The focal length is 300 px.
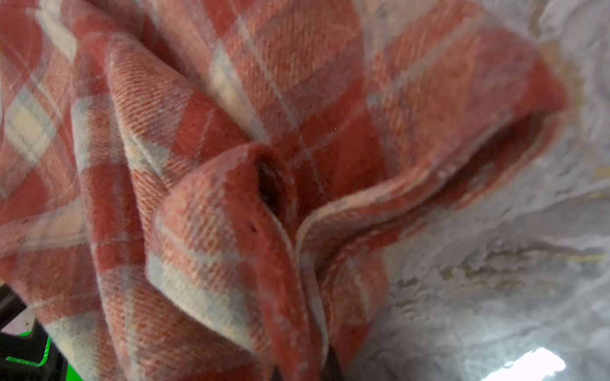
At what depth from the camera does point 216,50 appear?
4.42 inches

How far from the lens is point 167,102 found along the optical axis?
113mm

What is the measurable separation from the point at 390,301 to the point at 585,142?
0.249ft

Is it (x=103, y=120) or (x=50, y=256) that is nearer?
(x=103, y=120)

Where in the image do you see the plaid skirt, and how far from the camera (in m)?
[222,120], 0.110 m

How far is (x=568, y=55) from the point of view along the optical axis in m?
0.076

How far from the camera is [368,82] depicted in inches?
3.75

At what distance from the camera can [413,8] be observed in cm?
8.9

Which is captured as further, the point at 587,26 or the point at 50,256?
the point at 50,256

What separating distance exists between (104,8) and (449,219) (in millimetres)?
193

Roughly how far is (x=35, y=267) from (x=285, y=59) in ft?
0.631

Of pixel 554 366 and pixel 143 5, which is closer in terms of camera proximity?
pixel 554 366

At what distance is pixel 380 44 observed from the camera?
0.303ft

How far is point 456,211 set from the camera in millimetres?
97

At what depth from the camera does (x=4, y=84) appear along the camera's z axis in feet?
0.699

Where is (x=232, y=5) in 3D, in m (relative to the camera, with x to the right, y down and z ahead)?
(-0.026, -0.061, 0.106)

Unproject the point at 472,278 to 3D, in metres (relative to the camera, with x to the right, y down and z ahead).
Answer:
(0.056, 0.027, 0.098)

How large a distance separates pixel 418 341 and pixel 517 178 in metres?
0.066
